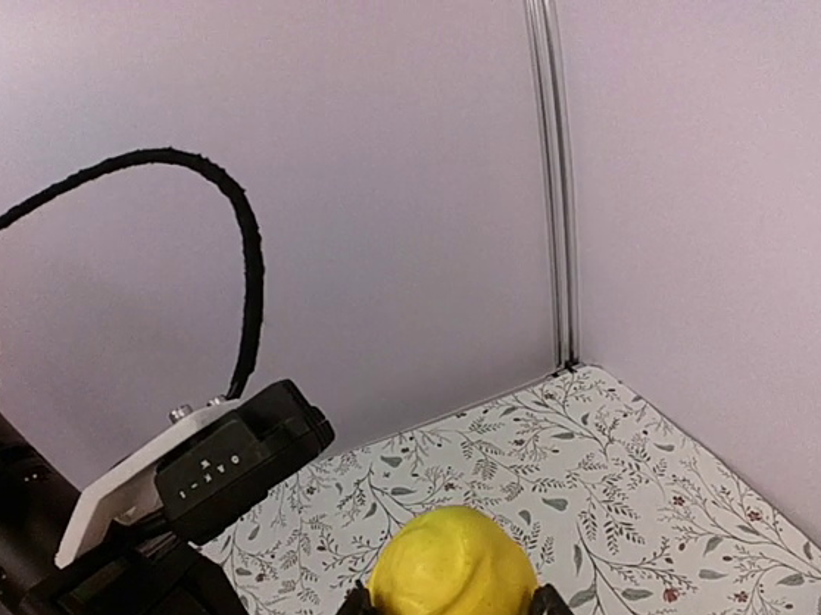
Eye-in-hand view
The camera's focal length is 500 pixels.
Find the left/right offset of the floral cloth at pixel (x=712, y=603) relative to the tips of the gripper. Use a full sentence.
The left/right gap between the gripper fingers and the floral cloth at pixel (x=712, y=603) measures 256 mm right.

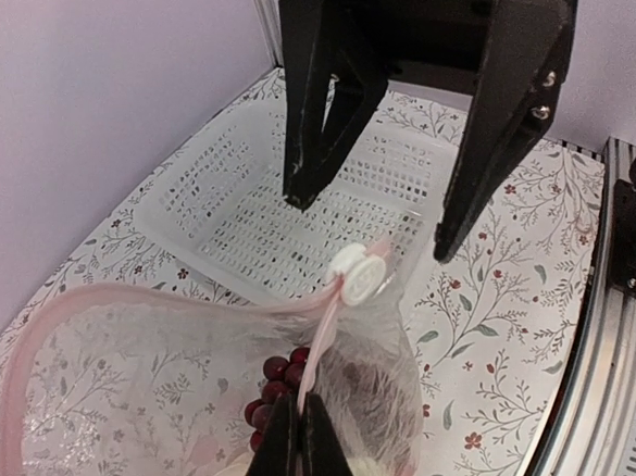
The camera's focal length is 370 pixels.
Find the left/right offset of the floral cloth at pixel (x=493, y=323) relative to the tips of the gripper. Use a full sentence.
The left/right gap between the gripper fingers and the floral cloth at pixel (x=493, y=323) measures 216 mm right.

